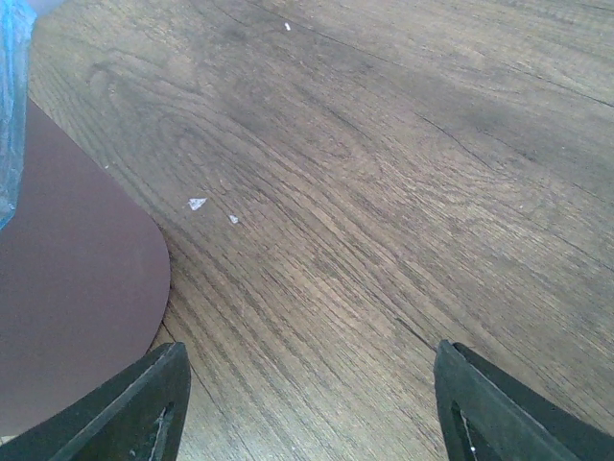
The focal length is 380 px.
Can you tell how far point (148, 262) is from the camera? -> It's about 259 mm away.
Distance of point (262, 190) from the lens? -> Maybe 317 mm.
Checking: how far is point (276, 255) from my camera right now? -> The depth is 285 mm.
